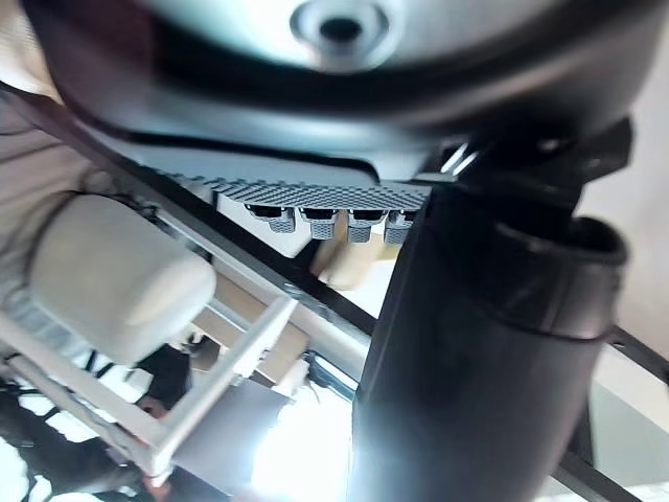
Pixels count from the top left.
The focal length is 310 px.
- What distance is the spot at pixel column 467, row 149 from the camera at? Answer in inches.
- It's about 2 inches away.
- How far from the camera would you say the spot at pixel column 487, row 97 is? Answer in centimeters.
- The depth is 4 centimeters.
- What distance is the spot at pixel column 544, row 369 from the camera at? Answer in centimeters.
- About 4 centimeters.
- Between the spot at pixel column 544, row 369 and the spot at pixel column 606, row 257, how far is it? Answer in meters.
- 0.02 meters
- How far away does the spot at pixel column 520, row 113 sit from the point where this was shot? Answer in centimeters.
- Depth: 4 centimeters.
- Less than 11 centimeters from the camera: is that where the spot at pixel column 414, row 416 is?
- Yep
